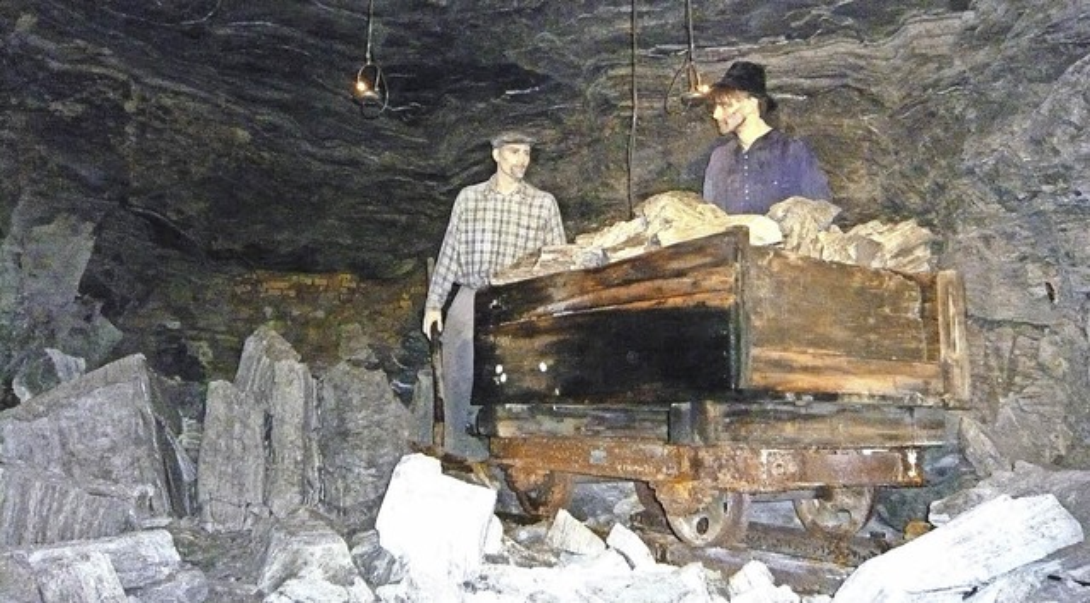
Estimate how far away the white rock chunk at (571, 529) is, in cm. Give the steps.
Edges: (553, 520), (605, 550)
True size ≈ 29.8 cm
Size in pixels = √((605 - 553)² + (550 - 520)²) = 60 px
Focal length ≈ 870 px
Distance from the camera = focal length · true size / size in pixels = 870 · 29.8 / 60 = 432.1 cm
